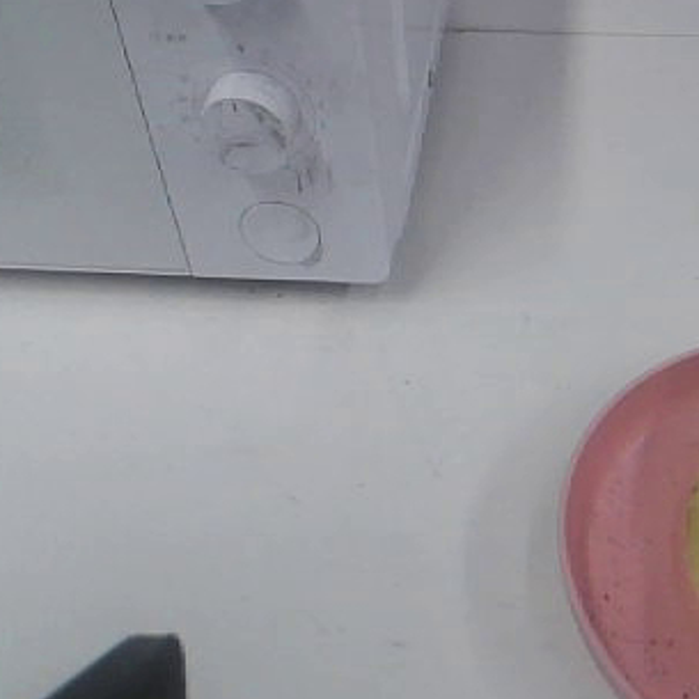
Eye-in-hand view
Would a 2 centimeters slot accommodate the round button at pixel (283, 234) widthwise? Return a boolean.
false

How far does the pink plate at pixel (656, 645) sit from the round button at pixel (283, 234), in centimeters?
about 24.4 centimeters

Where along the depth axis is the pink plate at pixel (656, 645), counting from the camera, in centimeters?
about 42.4 centimeters

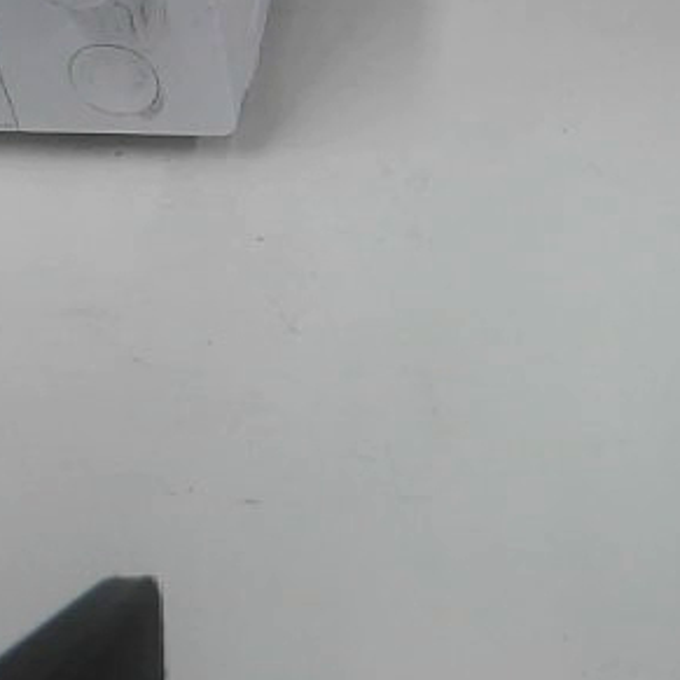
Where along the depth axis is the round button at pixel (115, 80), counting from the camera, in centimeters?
about 48.8 centimeters

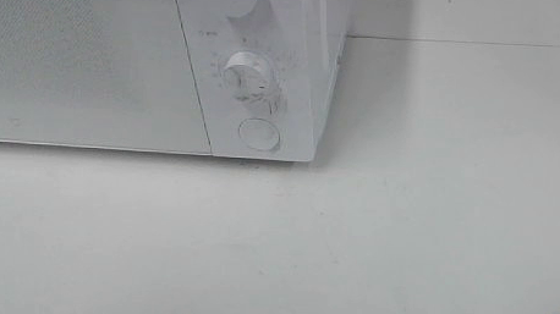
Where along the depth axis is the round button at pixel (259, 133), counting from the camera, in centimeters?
about 52.6 centimeters

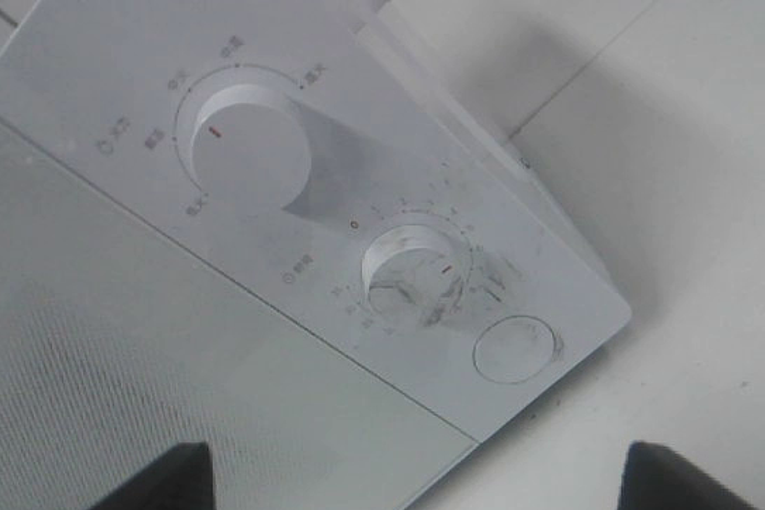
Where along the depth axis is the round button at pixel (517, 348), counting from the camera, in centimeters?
about 29.7 centimeters

